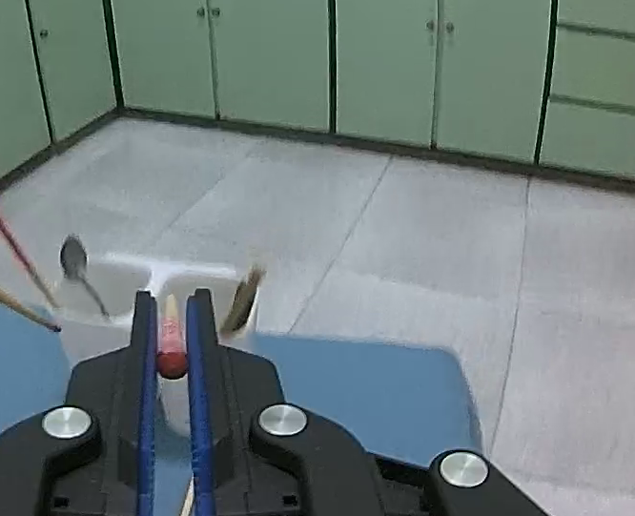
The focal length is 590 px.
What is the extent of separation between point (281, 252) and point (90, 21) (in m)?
1.278

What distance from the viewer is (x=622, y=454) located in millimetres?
1018

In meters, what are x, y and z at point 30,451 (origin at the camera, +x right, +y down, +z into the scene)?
(-0.035, 0.026, 0.065)

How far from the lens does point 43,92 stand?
187.7cm

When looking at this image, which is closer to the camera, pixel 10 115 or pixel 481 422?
pixel 481 422

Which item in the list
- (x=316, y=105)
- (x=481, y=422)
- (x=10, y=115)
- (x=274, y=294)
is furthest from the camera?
(x=316, y=105)

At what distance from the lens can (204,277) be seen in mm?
440

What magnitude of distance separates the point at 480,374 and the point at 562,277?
0.449 meters

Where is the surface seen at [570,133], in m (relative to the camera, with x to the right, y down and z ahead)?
(0.862, -0.368, 1.796)

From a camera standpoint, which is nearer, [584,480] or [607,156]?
[584,480]

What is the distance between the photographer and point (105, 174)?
193.1cm

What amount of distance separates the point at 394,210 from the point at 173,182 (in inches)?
28.88

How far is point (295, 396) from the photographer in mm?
504

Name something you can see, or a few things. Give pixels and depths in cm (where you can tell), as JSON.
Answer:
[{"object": "white utensil holder", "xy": [159, 276]}, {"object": "red chopstick", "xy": [2, 228]}, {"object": "metal spoon", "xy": [73, 260], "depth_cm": 42.4}, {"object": "grey tiled floor", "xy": [598, 319], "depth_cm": 134.9}]

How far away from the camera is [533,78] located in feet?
5.713

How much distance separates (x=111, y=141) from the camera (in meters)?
2.157

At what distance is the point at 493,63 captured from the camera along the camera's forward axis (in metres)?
1.761

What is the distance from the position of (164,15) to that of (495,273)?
5.007 ft
